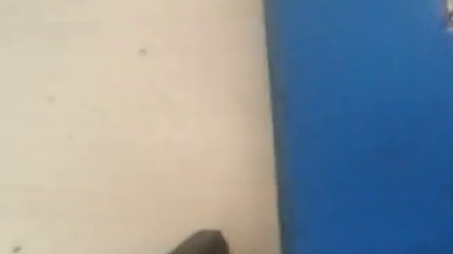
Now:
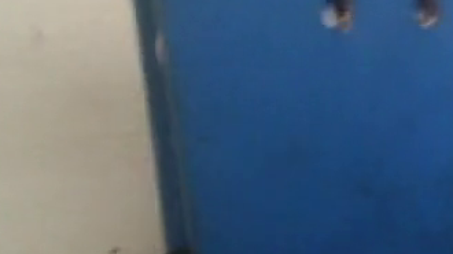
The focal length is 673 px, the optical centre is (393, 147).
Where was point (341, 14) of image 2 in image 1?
moved
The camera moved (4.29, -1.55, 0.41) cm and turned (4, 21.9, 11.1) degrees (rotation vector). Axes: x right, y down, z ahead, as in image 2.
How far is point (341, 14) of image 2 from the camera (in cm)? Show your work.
In image 1: it moved, so can't triangulate
Depth ≈ 13.7 cm
